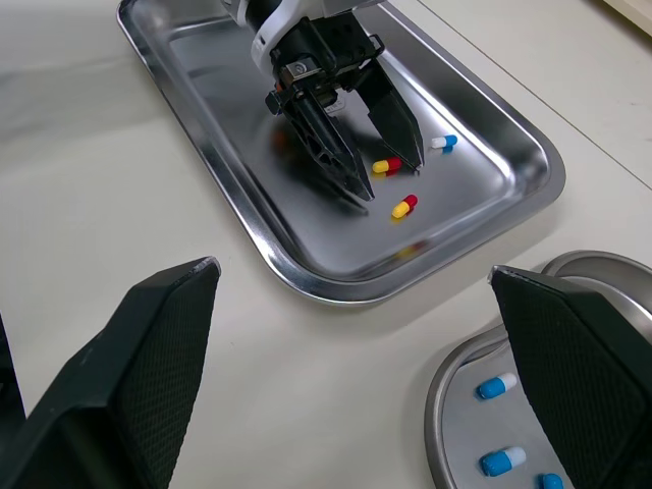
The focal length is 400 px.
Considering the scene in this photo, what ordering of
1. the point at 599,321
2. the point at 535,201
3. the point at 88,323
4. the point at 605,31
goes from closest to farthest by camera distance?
the point at 599,321, the point at 88,323, the point at 535,201, the point at 605,31

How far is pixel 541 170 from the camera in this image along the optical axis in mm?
252

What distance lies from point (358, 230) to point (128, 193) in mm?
136

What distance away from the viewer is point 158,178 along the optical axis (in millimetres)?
238

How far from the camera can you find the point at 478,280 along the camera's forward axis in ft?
0.741

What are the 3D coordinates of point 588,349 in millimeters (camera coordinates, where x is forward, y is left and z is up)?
(67, -45, -17)

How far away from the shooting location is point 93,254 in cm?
20.9

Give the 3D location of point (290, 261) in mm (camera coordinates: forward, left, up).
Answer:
(191, 17, -6)

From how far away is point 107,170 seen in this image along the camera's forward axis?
0.778 feet

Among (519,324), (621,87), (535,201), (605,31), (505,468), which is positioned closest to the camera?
(519,324)

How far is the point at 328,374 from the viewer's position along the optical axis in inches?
7.43

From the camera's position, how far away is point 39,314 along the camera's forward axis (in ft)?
0.623

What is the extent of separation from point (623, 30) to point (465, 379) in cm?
43.5

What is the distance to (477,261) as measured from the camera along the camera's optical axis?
23.3 centimetres

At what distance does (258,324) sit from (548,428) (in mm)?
143

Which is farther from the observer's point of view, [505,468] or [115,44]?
[115,44]

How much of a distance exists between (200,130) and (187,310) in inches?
6.94

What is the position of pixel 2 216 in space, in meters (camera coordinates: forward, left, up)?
(0.214, 0.177, 0.018)

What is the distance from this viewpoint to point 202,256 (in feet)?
0.705

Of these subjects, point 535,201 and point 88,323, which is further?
point 535,201

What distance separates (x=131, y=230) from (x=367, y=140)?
0.161 m

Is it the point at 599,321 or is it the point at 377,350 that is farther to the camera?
the point at 377,350

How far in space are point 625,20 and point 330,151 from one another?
0.414 m
